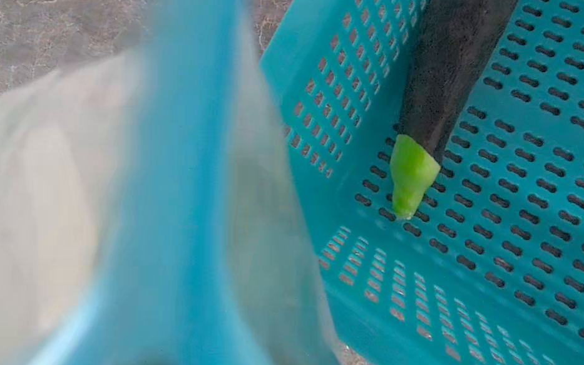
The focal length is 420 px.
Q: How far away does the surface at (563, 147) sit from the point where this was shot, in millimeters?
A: About 248mm from the camera.
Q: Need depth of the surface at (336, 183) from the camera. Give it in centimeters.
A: That's 25.6cm.
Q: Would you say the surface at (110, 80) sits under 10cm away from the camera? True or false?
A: False.
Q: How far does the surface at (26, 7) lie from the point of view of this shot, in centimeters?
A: Somewhere near 31.7cm.
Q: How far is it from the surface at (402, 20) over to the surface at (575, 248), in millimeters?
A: 141mm or so.
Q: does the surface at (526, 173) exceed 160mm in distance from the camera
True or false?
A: True.
